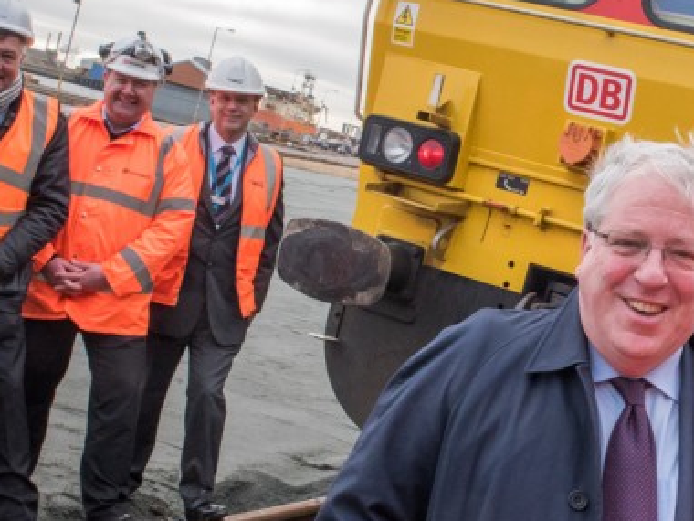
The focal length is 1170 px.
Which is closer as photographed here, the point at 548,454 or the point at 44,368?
the point at 548,454

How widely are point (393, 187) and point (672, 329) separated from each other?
12.2ft

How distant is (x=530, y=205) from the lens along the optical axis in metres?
5.33

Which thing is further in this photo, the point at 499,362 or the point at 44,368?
the point at 44,368

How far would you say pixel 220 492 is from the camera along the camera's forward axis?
612 centimetres

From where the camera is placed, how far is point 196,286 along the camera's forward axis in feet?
18.2

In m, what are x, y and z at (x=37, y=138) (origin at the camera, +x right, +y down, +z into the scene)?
(-1.25, -0.50, 4.99)

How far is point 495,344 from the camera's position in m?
2.17

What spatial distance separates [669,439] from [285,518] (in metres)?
3.61

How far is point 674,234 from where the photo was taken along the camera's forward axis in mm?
2085

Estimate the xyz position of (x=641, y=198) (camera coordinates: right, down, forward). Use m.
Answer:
(0.55, -0.12, 2.11)

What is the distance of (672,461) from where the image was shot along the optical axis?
81.0 inches

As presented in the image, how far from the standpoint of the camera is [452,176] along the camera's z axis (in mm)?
5479

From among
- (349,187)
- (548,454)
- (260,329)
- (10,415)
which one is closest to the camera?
(548,454)

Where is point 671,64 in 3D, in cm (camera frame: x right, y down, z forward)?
(144, -87, 504)

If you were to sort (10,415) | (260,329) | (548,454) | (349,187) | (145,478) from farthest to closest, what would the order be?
(349,187)
(260,329)
(145,478)
(10,415)
(548,454)

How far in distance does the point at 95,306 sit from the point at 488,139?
76.1 inches

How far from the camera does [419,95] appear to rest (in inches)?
224

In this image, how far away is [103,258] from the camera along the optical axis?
5.20 metres

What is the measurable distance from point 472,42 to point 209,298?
1739 millimetres

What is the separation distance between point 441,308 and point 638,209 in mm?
3446

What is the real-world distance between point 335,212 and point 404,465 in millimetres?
20997
